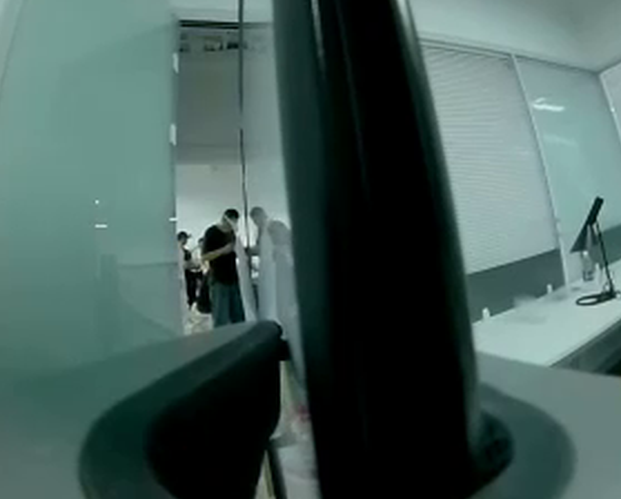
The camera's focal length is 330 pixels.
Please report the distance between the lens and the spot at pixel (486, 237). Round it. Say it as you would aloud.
Five feet

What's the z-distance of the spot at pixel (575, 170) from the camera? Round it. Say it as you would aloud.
Six feet

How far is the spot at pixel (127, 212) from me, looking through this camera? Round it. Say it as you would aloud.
Three feet

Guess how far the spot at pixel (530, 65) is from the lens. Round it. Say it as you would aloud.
Six feet

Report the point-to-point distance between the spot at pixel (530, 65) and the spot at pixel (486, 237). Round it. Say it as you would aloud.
Four feet

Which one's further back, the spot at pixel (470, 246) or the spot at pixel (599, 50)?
The spot at pixel (599, 50)

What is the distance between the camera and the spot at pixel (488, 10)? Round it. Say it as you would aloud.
Five feet

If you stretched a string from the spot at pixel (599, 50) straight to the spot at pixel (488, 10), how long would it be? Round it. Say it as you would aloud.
Four feet

